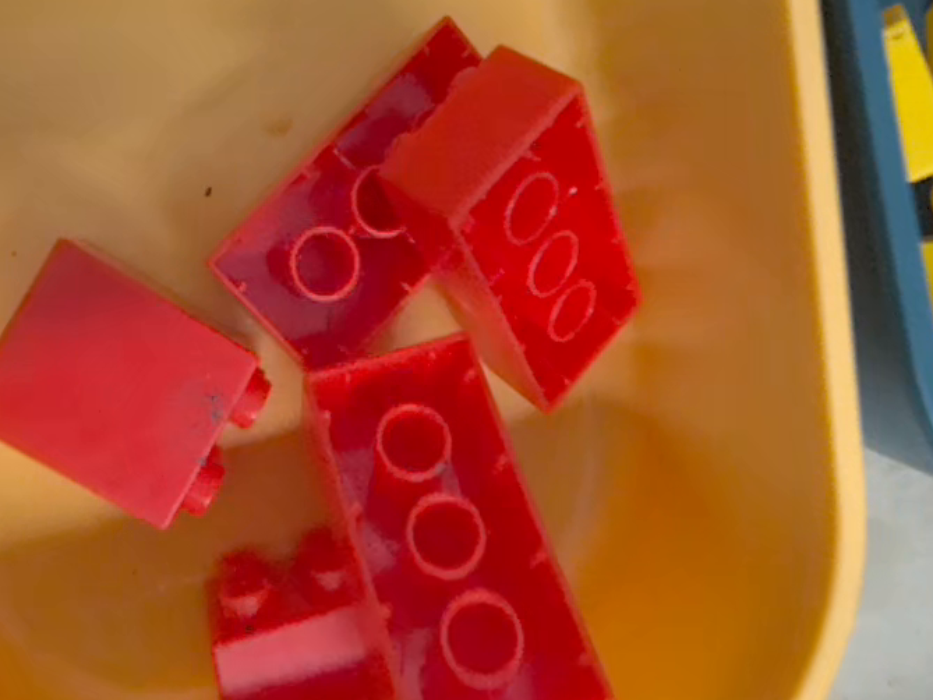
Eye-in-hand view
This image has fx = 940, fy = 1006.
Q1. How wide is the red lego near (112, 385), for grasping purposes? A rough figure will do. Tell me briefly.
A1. It measures about 0.04 m.

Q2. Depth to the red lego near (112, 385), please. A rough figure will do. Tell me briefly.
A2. It's 0.16 m away.

